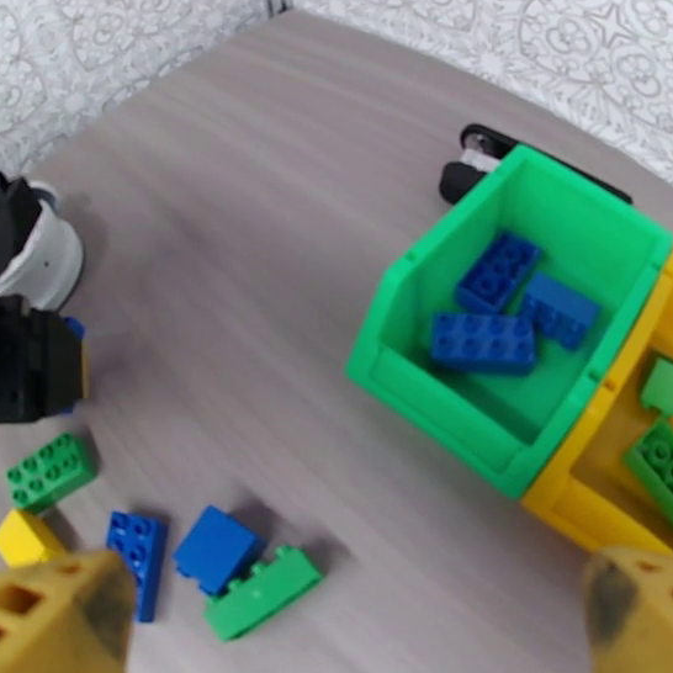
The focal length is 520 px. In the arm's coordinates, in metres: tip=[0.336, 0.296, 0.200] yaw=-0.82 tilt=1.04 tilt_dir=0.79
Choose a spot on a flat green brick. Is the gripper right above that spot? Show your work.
Flat green brick: at (265, 589)
Where the gripper would land: (390, 609)
Gap right in the image ≈ -0.062 m
Gap up in the image ≈ 0.008 m
Image right, in the arm's axes = (cos(yaw), sin(yaw)) = (cos(-0.82), sin(-0.82)) = (0.682, -0.731)
Image up, in the arm's axes = (-sin(yaw), cos(yaw)) = (0.731, 0.682)
Move = gap right × image right + gap up × image up = -0.062 × (0.682, -0.731) + 0.008 × (0.731, 0.682) = (-0.036, 0.051) m
New position = tip + move = (0.336, 0.296) + (-0.036, 0.051) = (0.300, 0.347) m
Length of the move = √((-0.036)² + 0.051²) = 0.062 m
Lined up (within 0.02 m)? 0.062 ≥ 0.02, so no
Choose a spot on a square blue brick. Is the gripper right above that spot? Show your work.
Square blue brick: at (216, 550)
Where the gripper would land: (390, 609)
Gap right in the image ≈ -0.089 m
Gap up in the image ≈ 0.029 m
Image right, in the arm's axes = (cos(yaw), sin(yaw)) = (cos(-0.82), sin(-0.82)) = (0.682, -0.731)
Image up, in the arm's axes = (-sin(yaw), cos(yaw)) = (0.731, 0.682)
Move = gap right × image right + gap up × image up = -0.089 × (0.682, -0.731) + 0.029 × (0.731, 0.682) = (-0.039, 0.085) m
New position = tip + move = (0.336, 0.296) + (-0.039, 0.085) = (0.297, 0.381) m
Length of the move = √((-0.039)² + 0.085²) = 0.094 m
Lined up (within 0.02 m)? 0.094 ≥ 0.02, so no
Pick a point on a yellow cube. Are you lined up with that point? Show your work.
Yellow cube: at (26, 538)
Where the gripper would land: (390, 609)
Gap right in the image ≈ -0.219 m
Gap up in the image ≈ 0.017 m
Image right, in the arm's axes = (cos(yaw), sin(yaw)) = (cos(-0.82), sin(-0.82)) = (0.682, -0.731)
Image up, in the arm's axes = (-sin(yaw), cos(yaw)) = (0.731, 0.682)
Move = gap right × image right + gap up × image up = -0.219 × (0.682, -0.731) + 0.017 × (0.731, 0.682) = (-0.137, 0.172) m
New position = tip + move = (0.336, 0.296) + (-0.137, 0.172) = (0.199, 0.468) m
Length of the move = √((-0.137)² + 0.172²) = 0.220 m
Lined up (within 0.02 m)? 0.220 ≥ 0.02, so no
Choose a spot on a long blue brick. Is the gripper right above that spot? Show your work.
Long blue brick: at (138, 546)
Where the gripper would land: (390, 609)
Gap right in the image ≈ -0.142 m
Gap up in the image ≈ 0.028 m
Image right, in the arm's axes = (cos(yaw), sin(yaw)) = (cos(-0.82), sin(-0.82)) = (0.682, -0.731)
Image up, in the arm's axes = (-sin(yaw), cos(yaw)) = (0.731, 0.682)
Move = gap right × image right + gap up × image up = -0.142 × (0.682, -0.731) + 0.028 × (0.731, 0.682) = (-0.076, 0.123) m
New position = tip + move = (0.336, 0.296) + (-0.076, 0.123) = (0.260, 0.419) m
Length of the move = √((-0.076)² + 0.123²) = 0.145 m
Lined up (within 0.02 m)? 0.145 ≥ 0.02, so no
